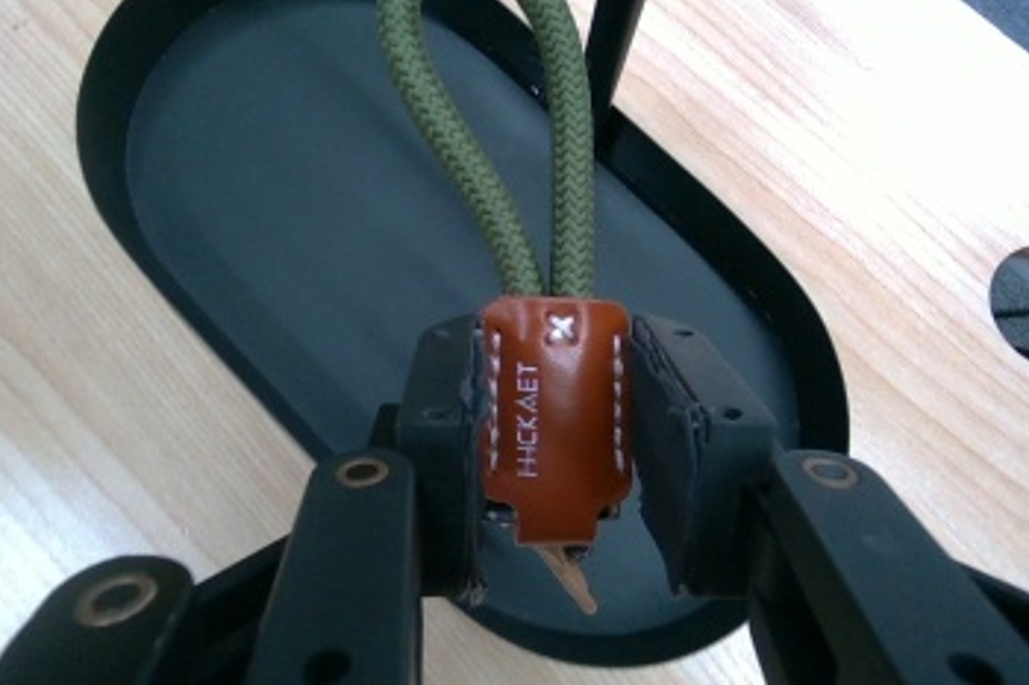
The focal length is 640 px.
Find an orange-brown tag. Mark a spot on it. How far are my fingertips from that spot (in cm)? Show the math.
Where the fingertips would meet: at (552, 368), depth ≈ 11.2 cm
Orange-brown tag: at (557, 430), depth ≈ 9.7 cm
Ahead = object depth - fingertip depth = 9.7 - 11.2 = -1.5 cm
Right of the fingertips ≈ 0.0 cm
Down from the fingertips ≈ 0.8 cm
Distance = sqrt(ahead^2 + right^2 + down^2) = sqrt((-1.5)^2 + 0.0^2 + 0.8^2) = 1.7 cm
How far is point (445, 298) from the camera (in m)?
0.235
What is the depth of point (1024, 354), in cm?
23.8
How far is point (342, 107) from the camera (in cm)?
24.9
